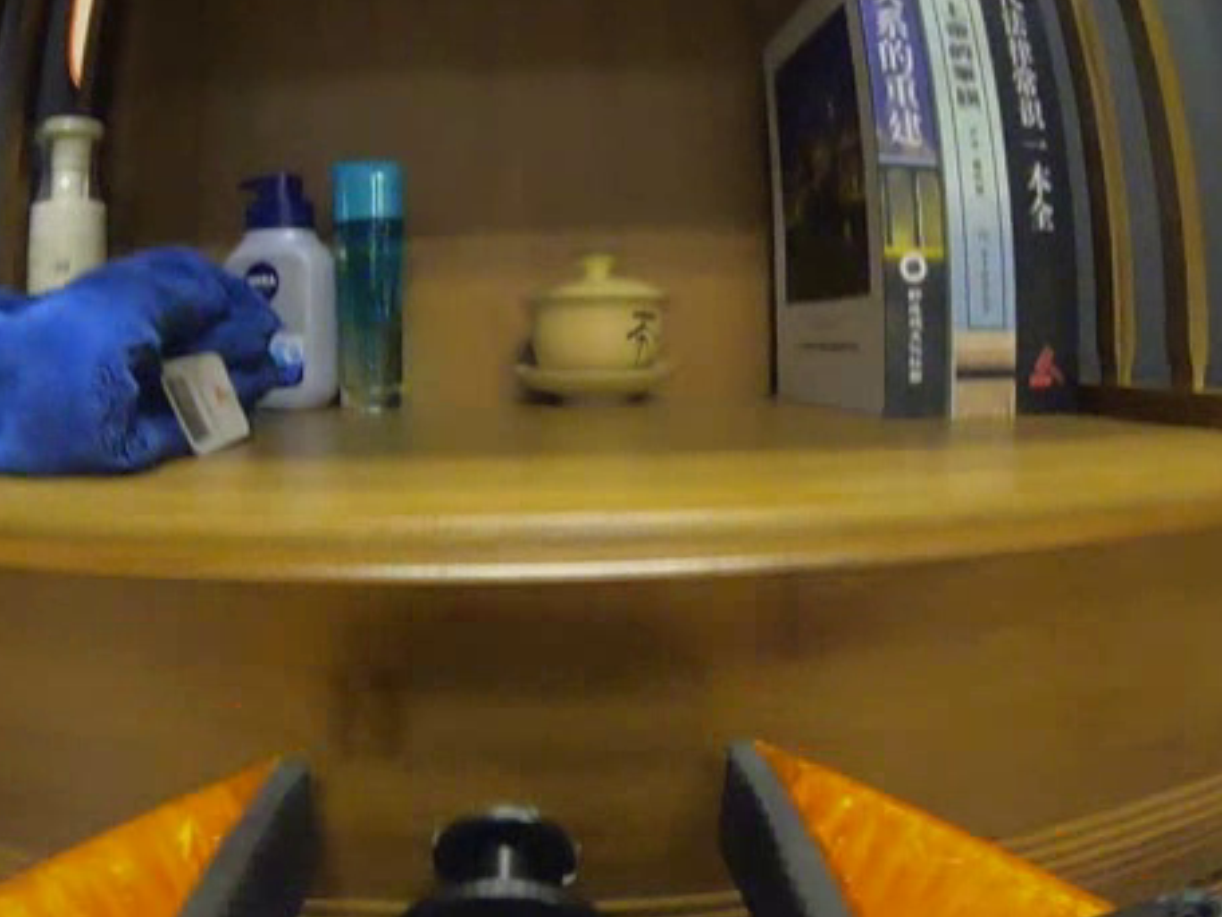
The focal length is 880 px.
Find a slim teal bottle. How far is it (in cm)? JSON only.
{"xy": [360, 180], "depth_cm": 42.2}
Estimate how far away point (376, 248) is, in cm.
43.2
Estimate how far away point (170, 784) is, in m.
0.16
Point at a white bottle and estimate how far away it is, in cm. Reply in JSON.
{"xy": [277, 256], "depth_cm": 43.3}
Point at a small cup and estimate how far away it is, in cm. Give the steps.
Location: (598, 315)
Endpoints: (531, 313), (663, 313)
Apparent size = 663 − 531 = 132 px
Actual size ≈ 6.6 cm
Distance = focal length × actual size ÷ apparent size = 880 × 6.6 ÷ 132 = 44.0 cm
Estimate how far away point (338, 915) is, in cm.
16.4
